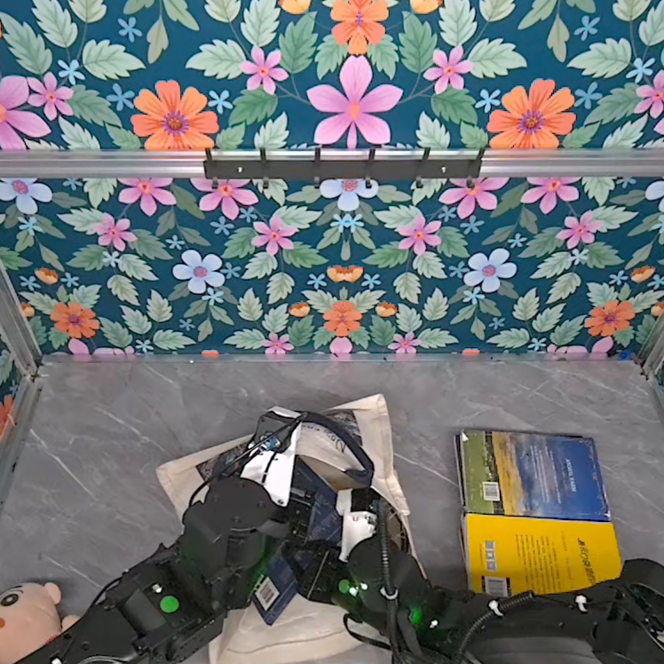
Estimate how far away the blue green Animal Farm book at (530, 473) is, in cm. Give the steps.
True size ~ 22.0 cm
Opposite edges: (458, 469), (603, 477)
Size in the image = sqrt((603 - 458)**2 + (477 - 469)**2) = 145 px
Focal length ~ 650 px
Distance from the camera = focal length * true size / size in the image = 650 * 22.0 / 145 = 98.6 cm
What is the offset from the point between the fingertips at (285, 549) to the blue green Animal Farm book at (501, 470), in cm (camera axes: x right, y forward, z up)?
32.5, 14.3, 9.2
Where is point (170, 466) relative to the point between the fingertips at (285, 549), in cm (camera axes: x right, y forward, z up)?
-16.1, 5.4, 10.5
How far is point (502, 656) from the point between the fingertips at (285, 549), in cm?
33.2
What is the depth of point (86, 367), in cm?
123.0
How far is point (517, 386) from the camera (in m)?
1.19
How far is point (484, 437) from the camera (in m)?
1.03
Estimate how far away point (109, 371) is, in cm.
122.2
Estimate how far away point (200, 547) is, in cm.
51.9
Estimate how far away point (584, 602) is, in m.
0.53
